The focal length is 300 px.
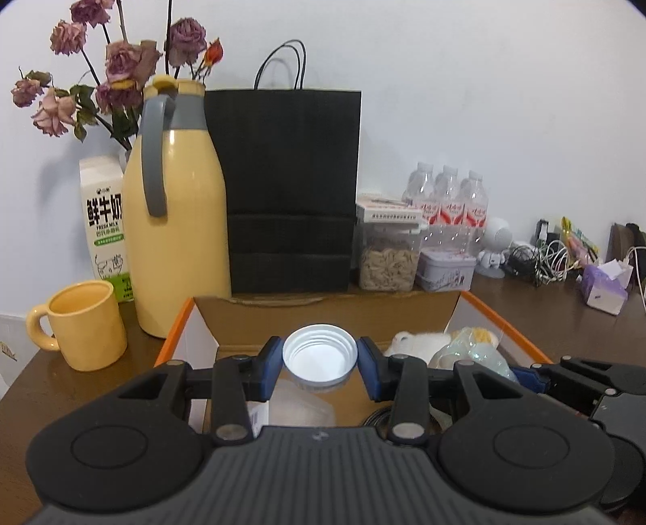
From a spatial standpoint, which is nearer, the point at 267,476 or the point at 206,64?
the point at 267,476

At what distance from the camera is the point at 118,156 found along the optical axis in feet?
1.20

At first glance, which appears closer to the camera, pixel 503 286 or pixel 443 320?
pixel 443 320

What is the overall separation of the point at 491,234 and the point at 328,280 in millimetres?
380

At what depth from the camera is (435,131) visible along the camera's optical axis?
537 millimetres

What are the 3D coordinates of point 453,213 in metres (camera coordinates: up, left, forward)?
(0.113, -0.264, 0.551)

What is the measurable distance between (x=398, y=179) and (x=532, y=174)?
38.6cm

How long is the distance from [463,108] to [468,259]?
1.078 ft

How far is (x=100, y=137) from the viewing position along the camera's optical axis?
44.2cm

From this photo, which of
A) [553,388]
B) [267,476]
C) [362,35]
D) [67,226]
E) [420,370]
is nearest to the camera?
[267,476]

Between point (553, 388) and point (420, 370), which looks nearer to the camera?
point (420, 370)

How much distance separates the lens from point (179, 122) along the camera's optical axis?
0.28 metres

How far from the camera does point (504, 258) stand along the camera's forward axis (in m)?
0.62

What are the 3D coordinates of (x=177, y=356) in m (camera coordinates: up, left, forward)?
(-0.072, 0.118, 0.222)

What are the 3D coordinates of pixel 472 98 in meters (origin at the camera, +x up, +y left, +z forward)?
(0.371, -0.328, 0.515)

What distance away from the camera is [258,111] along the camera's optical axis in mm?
398

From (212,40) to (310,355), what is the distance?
0.58 metres

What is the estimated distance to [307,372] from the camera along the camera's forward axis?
12.7 centimetres

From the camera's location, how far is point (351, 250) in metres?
0.48

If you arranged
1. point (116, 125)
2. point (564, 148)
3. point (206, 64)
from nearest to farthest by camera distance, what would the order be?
point (206, 64)
point (116, 125)
point (564, 148)

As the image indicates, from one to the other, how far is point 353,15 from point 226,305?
1.868 feet

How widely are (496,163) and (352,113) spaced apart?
0.40 metres

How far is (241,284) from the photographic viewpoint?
0.47 m
